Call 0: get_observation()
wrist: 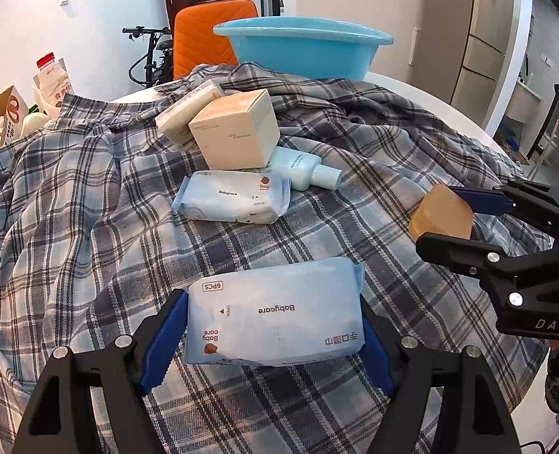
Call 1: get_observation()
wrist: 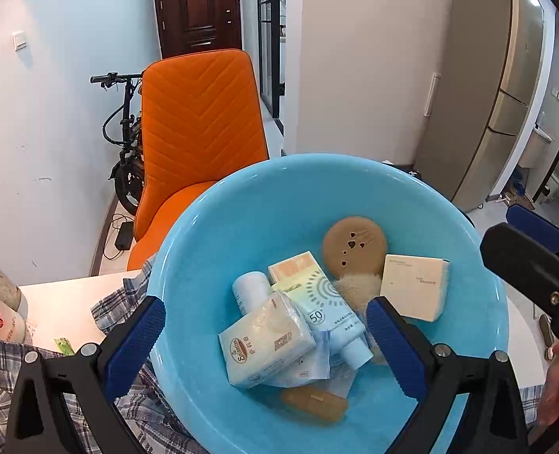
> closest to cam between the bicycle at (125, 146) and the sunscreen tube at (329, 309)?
the sunscreen tube
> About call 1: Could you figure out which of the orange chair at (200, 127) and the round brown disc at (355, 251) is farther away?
the orange chair
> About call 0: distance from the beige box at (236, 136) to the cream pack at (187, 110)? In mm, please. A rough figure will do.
~76 mm
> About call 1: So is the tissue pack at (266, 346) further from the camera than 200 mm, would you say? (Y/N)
N
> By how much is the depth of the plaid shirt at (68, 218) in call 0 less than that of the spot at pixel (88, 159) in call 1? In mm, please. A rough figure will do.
887 mm
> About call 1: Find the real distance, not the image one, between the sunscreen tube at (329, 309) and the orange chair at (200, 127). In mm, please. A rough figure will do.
~693 mm
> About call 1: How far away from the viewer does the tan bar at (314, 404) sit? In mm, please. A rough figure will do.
~162 mm
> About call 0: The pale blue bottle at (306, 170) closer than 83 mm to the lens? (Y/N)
N
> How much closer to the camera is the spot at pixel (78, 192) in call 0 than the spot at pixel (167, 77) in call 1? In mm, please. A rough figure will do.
393 mm
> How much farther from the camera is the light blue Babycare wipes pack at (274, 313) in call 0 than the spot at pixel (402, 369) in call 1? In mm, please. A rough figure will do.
27 mm
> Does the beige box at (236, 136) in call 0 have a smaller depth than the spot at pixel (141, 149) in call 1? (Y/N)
Y
